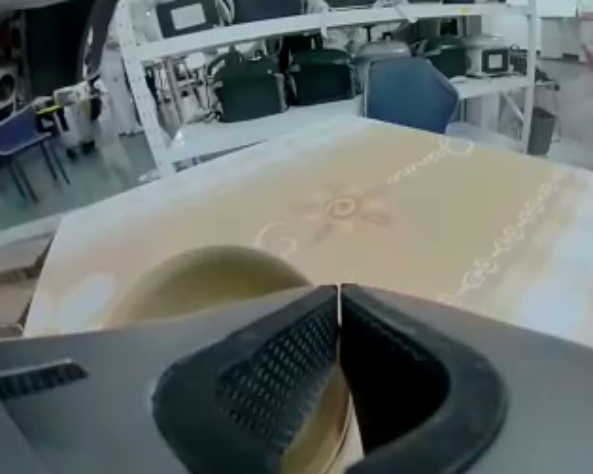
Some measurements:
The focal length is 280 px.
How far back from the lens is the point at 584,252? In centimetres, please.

17.7 cm

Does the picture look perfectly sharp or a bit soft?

A bit soft and blurry

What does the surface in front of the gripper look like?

It is a beige and white surface decorated with a sun-like swirl and other printed patterns.

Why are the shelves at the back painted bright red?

The shelves at the back aren't red; they are white.

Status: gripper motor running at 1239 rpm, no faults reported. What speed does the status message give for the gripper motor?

The status message gives a gripper motor speed of 1239 rpm.

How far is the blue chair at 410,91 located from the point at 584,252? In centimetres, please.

102.9 cm

